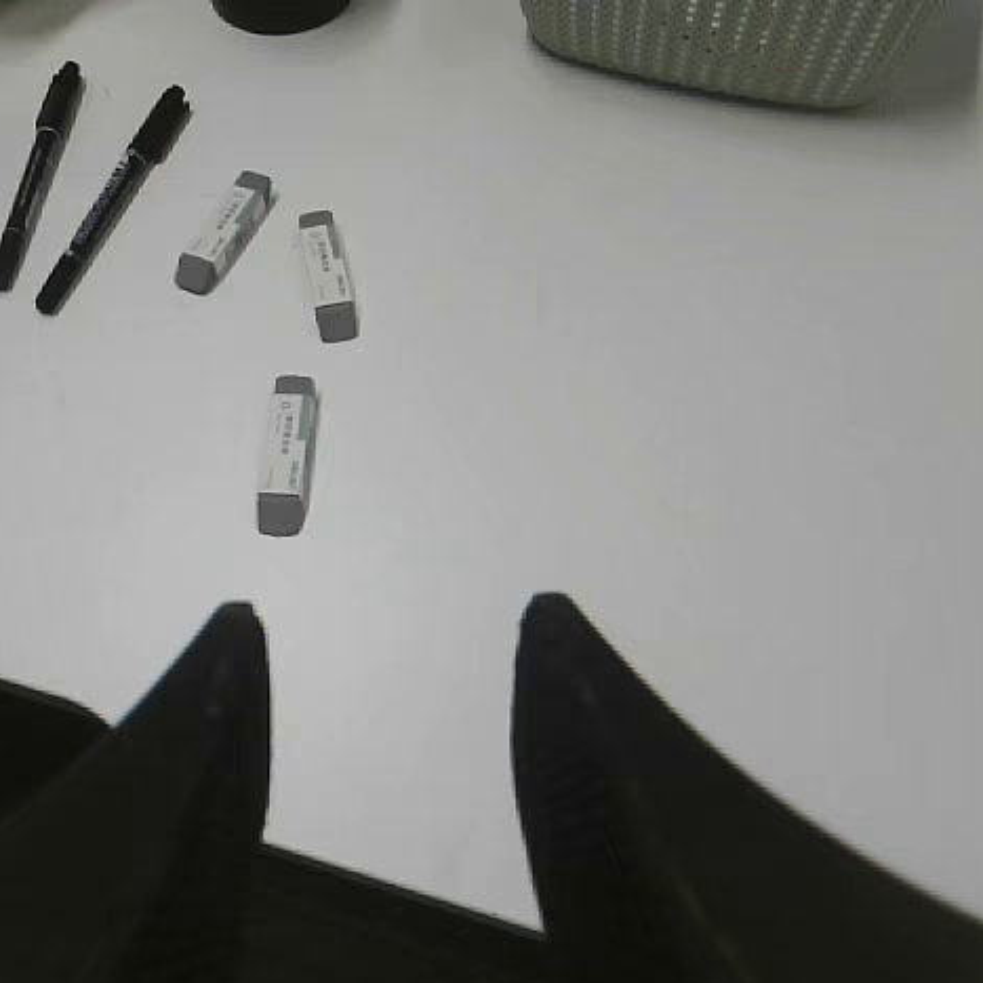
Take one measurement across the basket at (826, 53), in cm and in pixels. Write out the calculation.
Physical size: about 14.5 cm
Edges: (556, 53), (904, 53)
Size in the image = 904 - 556 = 348 px
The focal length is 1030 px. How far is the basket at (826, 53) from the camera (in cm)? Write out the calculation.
Depth = focal length * physical size / size in the image = 1030 * 14.5 / 348 = 42.9 cm
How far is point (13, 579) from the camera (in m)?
0.355
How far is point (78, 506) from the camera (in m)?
0.368
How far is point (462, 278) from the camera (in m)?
0.416
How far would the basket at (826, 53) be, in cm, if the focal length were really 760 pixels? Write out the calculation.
Depth = focal length * physical size / size in the image = 760 * 14.5 / 348 = 31.7 cm
